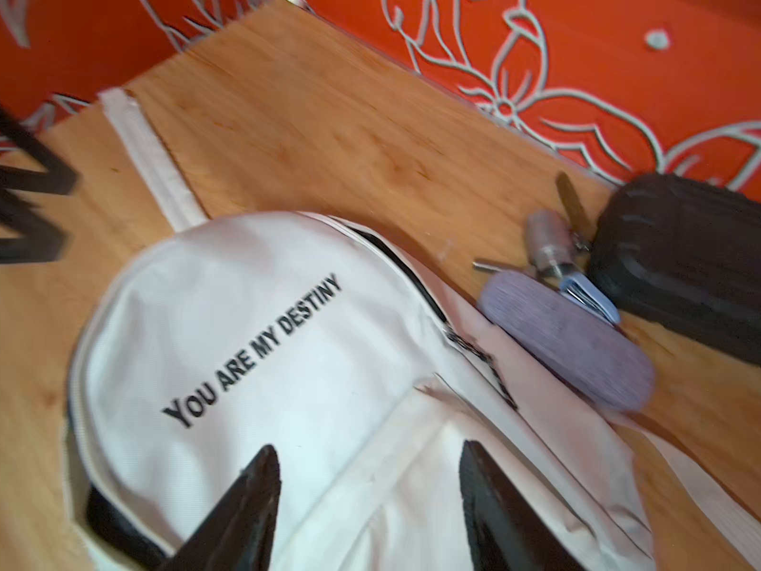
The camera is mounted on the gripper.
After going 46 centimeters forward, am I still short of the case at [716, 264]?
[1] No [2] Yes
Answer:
[1]
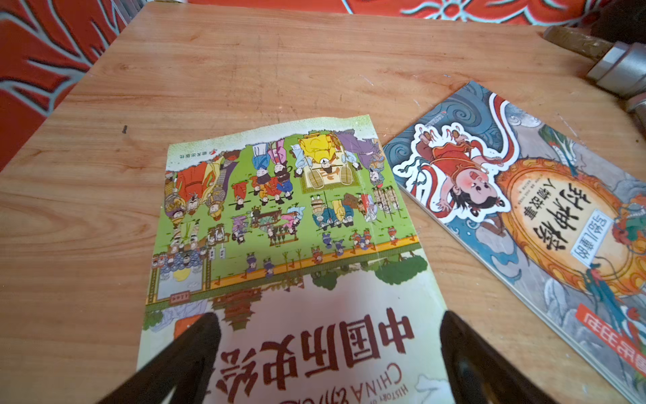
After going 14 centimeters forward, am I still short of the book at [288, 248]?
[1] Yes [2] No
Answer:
[2]
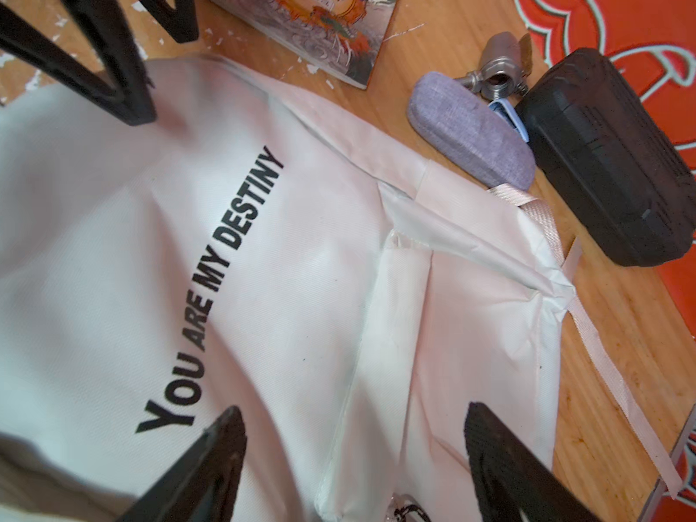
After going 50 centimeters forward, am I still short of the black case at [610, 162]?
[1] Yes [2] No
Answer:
[2]
